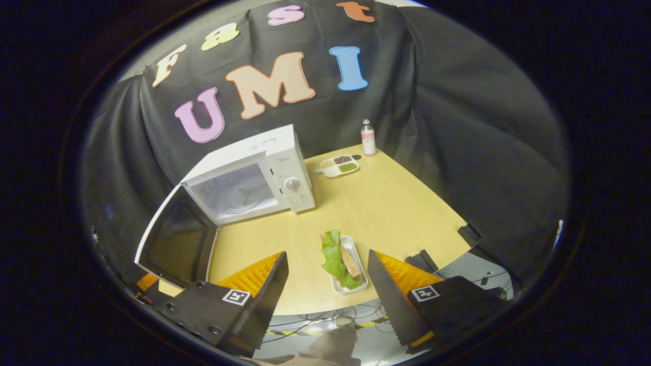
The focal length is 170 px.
Judging by eye, point 400,159 is 98.5 cm from the camera.
Point 363,203 appears at a camera distance of 52.2 cm.
The photo places point 406,258 at a depth of 31.5 cm.
From the lens, point 417,289 is about 6.4 cm away.
The depth of point 236,119 is 63.0 cm.
